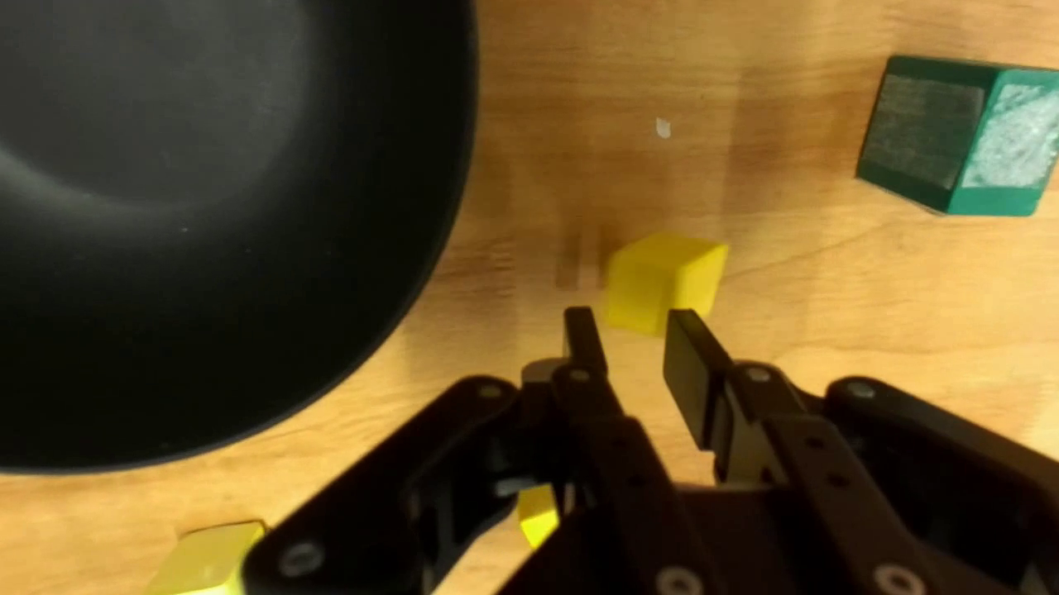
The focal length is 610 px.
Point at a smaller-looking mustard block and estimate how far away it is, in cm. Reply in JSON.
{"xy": [667, 269], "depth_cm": 17.0}
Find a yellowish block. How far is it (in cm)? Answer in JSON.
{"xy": [539, 515], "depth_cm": 22.2}
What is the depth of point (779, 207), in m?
0.199
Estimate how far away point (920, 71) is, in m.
0.170
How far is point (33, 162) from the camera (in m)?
0.158
